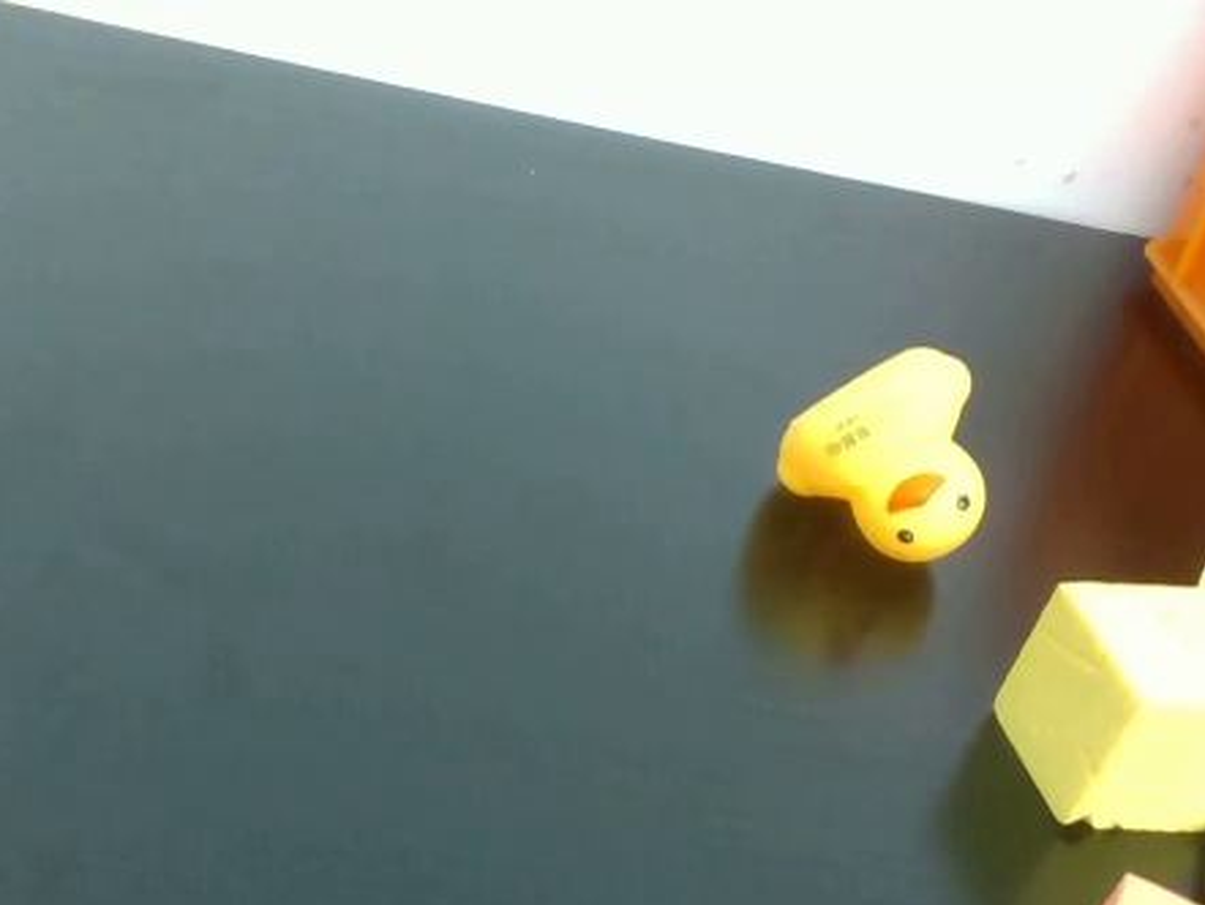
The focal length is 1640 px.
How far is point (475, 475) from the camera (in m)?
0.401
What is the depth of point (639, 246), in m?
0.522
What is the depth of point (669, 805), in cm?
32.5
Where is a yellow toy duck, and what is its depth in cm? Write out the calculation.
Pixel: (871, 448)
Endpoints: (831, 395), (986, 502)
Size in the image = sqrt((986 - 831)^2 + (502 - 395)^2) = 188 px
Physical size: about 4.5 cm
Depth = focal length * physical size / size in the image = 1640 * 4.5 / 188 = 39.3 cm
